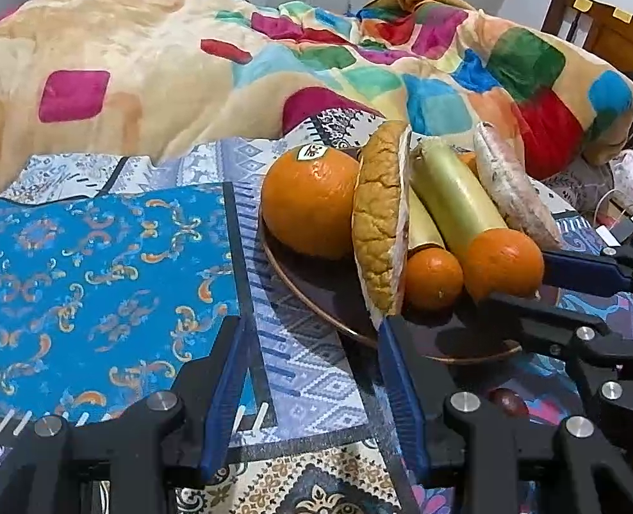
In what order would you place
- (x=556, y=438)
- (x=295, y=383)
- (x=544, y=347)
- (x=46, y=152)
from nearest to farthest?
1. (x=556, y=438)
2. (x=544, y=347)
3. (x=295, y=383)
4. (x=46, y=152)

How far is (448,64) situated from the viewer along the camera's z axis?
28.72 inches

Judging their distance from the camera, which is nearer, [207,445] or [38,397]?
[207,445]

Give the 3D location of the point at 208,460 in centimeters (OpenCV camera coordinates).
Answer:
(-2.1, 4.1, 6.9)

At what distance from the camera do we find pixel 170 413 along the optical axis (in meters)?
0.075

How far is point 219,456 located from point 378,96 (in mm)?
517

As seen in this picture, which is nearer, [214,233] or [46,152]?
[214,233]

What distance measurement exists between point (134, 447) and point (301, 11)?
3.486 feet

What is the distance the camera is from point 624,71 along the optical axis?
3.220 ft

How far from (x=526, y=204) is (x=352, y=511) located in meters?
0.180

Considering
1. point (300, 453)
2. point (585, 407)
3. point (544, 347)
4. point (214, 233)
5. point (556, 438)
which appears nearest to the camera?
point (556, 438)

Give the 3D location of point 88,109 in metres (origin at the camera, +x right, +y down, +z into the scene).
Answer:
(-0.267, -0.167, 0.380)

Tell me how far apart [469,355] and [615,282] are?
0.077 meters

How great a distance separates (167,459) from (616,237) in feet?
2.583

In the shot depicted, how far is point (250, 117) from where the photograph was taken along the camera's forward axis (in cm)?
40.2

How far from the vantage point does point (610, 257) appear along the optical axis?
142 mm

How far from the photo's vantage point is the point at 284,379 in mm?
175

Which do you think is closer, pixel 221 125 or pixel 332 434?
pixel 332 434

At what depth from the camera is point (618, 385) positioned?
0.284 ft

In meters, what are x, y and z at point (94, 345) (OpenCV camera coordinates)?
(-0.107, 0.045, 0.166)

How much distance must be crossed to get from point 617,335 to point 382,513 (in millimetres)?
111

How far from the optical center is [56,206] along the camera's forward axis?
22.5 centimetres

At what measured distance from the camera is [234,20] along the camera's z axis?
2.227 ft
